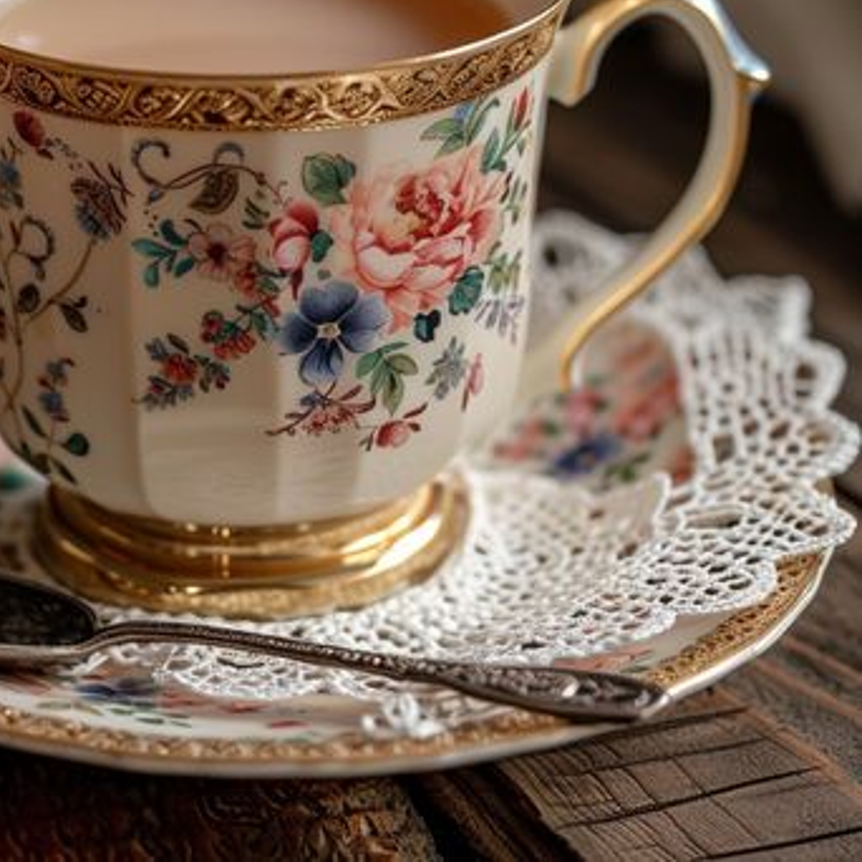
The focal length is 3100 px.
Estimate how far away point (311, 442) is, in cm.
37.3
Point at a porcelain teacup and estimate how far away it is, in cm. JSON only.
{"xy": [268, 225], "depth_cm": 35.8}
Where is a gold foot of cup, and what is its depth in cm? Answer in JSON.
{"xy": [248, 558], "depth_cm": 38.8}
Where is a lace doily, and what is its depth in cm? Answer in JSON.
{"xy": [611, 487], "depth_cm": 41.3}
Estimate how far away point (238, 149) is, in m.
0.354
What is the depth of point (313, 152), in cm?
35.5
